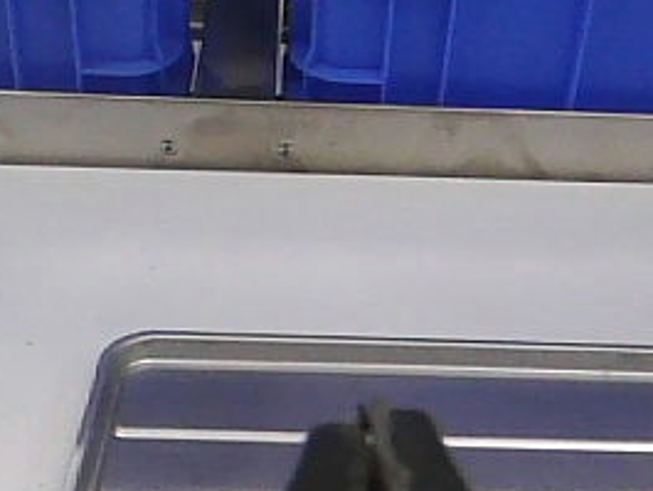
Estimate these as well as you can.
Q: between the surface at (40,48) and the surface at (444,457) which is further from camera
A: The surface at (40,48)
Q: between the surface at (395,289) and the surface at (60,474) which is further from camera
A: The surface at (395,289)
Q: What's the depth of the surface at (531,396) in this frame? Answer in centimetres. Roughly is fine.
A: 44 centimeters
